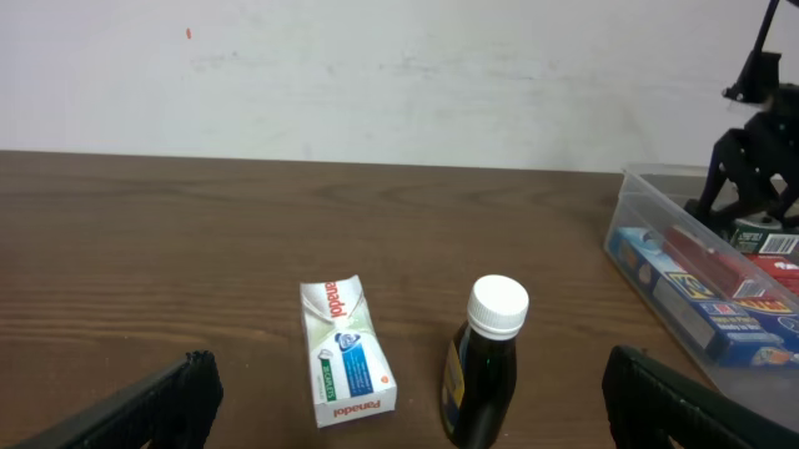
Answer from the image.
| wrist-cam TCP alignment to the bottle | 4.2 centimeters right, then 10.3 centimeters down |
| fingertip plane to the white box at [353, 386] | 10.8 centimeters |
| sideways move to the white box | 2.9 centimeters left |
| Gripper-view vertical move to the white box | Down |
